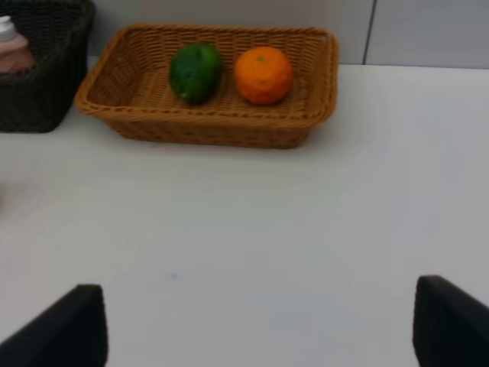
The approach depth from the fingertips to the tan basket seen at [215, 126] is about 41 centimeters.
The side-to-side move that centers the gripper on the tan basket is 4 centimeters left.
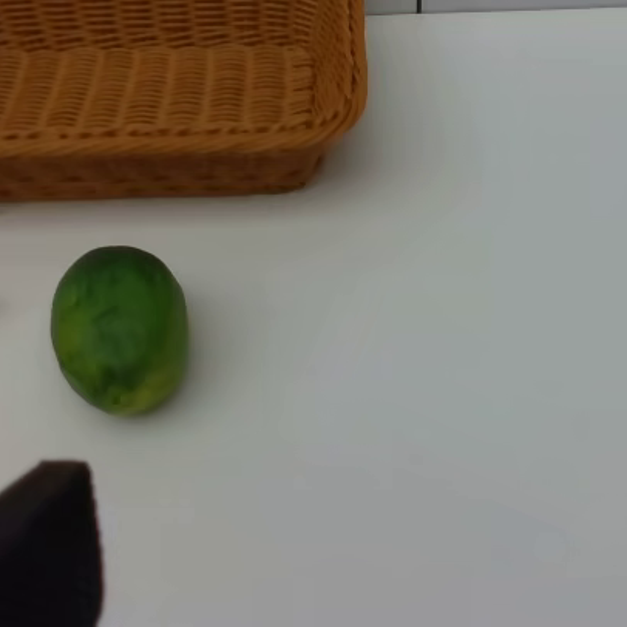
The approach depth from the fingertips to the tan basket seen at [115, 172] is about 40 centimeters.
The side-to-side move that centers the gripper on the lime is 12 centimeters left.
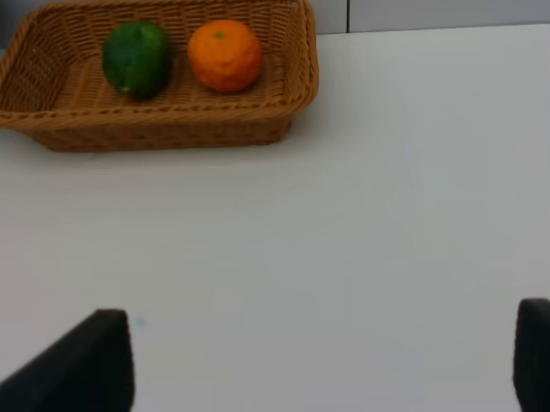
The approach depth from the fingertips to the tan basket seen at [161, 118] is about 37 centimeters.
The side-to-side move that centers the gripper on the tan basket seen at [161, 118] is 12 centimeters left.
